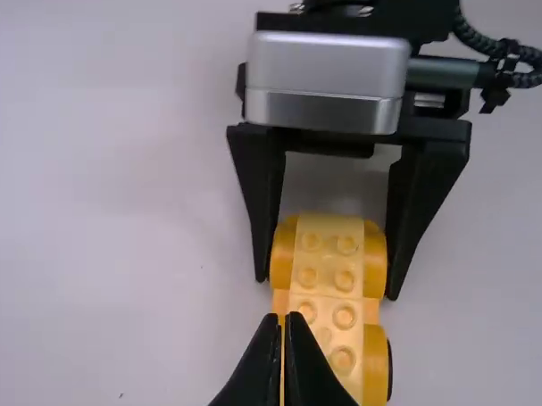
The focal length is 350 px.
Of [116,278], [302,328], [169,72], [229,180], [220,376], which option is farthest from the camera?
[169,72]

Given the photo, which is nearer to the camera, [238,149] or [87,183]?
[238,149]

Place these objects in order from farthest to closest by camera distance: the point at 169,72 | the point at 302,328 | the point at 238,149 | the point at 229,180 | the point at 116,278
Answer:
the point at 169,72
the point at 229,180
the point at 116,278
the point at 238,149
the point at 302,328

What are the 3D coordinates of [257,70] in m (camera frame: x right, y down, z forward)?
(-0.004, -0.041, 0.107)

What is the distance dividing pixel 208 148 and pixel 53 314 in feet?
0.46

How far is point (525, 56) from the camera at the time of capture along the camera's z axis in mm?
132

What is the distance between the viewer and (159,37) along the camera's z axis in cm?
31.8

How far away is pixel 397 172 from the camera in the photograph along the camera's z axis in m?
0.18

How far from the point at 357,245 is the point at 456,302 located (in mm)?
69

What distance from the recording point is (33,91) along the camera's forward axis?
0.992 feet

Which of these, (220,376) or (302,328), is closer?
(302,328)

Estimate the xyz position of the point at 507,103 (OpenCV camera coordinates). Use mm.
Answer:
(164, -69, 235)

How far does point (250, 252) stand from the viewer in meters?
0.21

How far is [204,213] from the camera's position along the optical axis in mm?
223

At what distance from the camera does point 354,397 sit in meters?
0.14

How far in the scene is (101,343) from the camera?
7.52 inches

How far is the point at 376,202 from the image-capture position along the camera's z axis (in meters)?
0.21

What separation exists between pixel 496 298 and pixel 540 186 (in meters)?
0.08

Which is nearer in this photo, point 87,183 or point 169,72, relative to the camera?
point 87,183

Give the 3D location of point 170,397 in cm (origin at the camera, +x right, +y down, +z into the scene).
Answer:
(-5.0, 9.8, 17.4)

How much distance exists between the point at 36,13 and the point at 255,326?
39.2 cm

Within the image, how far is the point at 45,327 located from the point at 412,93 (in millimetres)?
228

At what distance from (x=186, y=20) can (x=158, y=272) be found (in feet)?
0.79
